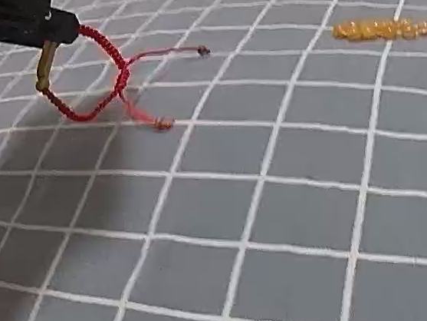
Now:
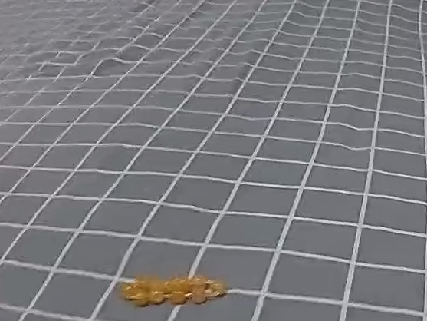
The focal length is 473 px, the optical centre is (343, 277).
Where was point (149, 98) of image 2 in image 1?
out of view
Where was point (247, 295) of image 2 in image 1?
out of view
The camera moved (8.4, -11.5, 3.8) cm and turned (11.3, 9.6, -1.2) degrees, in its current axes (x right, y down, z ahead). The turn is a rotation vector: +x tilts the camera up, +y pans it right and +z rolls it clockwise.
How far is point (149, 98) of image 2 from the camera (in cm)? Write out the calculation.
Same point in image 1: out of view, so can't triangulate
Estimated depth: about 44.2 cm
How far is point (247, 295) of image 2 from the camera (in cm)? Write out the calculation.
Same point in image 1: out of view, so can't triangulate
Estimated depth: about 28.2 cm
